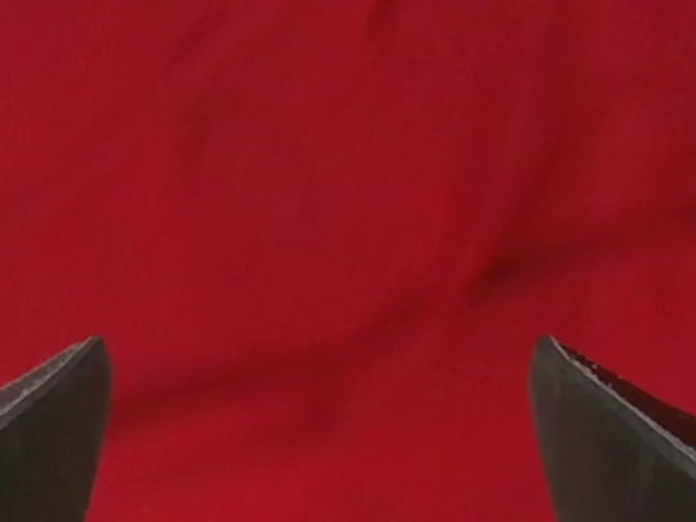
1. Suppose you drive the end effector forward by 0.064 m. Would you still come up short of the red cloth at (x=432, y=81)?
yep
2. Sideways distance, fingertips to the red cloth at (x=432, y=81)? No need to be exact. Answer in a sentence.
Measured sideways from the fingers, the position of the red cloth at (x=432, y=81) is 0.04 m right.
